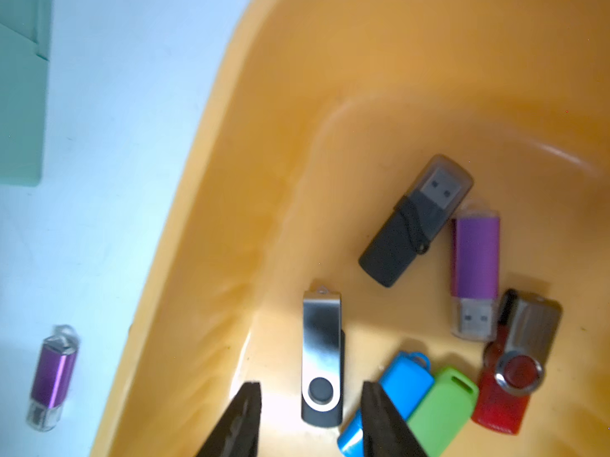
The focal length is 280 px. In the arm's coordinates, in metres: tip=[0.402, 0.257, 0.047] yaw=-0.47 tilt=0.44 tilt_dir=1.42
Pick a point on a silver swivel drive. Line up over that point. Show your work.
Silver swivel drive: at (322, 336)
Where the gripper would land: (314, 357)
Gap right in the image ≈ 0.004 m
Gap up in the image ≈ 0.009 m
Image right, in the arm's axes = (cos(yaw), sin(yaw)) = (cos(-0.47), sin(-0.47)) = (0.892, -0.453)
Image up, in the arm's axes = (-sin(yaw), cos(yaw)) = (0.453, 0.892)
Move = gap right × image right + gap up × image up = 0.004 × (0.892, -0.453) + 0.009 × (0.453, 0.892) = (0.008, 0.006) m
Target = tip + move = (0.402, 0.257) + (0.008, 0.006) = (0.410, 0.263) m
Distance to move = √(0.008² + 0.006²) = 0.010 m
Lined up before moving (within 0.02 m)? 0.010 < 0.02, so yes
